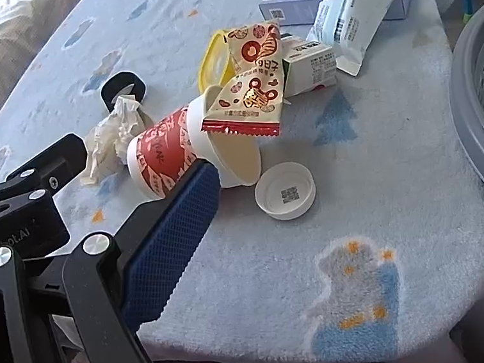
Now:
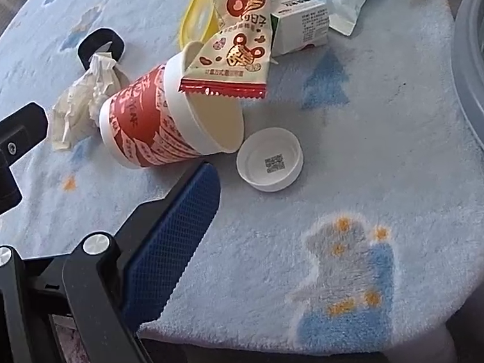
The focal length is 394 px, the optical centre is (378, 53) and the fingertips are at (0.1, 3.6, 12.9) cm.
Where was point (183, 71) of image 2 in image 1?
[204, 113]
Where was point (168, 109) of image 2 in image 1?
[191, 147]
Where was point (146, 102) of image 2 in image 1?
[171, 140]
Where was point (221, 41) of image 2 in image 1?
[237, 85]
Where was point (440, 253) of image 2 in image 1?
[441, 271]
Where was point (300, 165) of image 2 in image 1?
[313, 195]
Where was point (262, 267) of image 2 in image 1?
[280, 288]
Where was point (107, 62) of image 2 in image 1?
[131, 104]
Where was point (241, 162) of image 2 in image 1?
[259, 194]
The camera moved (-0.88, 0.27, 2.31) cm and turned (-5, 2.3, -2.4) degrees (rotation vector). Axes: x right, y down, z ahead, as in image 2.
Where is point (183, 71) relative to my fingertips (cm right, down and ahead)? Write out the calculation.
Match in image 1: (204, 113)
Lens distortion: too large to triangulate
Depth ≈ 19.8 cm
Right of the camera ≈ -10.7 cm
Down from the camera ≈ 1.0 cm
Offset = (right, down, depth) - fingertips = (-10.7, 1.0, 19.8) - (0.1, 3.6, 12.9) = (-10.8, -2.6, 6.9) cm
Would closing now pinch that exact spot? no
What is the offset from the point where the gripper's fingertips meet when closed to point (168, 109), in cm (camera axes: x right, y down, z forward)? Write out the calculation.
Match in image 1: (191, 147)
Lens distortion: too large to triangulate
Depth ≈ 19.6 cm
Right of the camera ≈ -11.7 cm
Down from the camera ≈ 3.1 cm
Offset = (right, down, depth) - fingertips = (-11.7, 3.1, 19.6) - (0.1, 3.6, 12.9) = (-11.8, -0.5, 6.7) cm
Would closing now pinch that exact spot? no
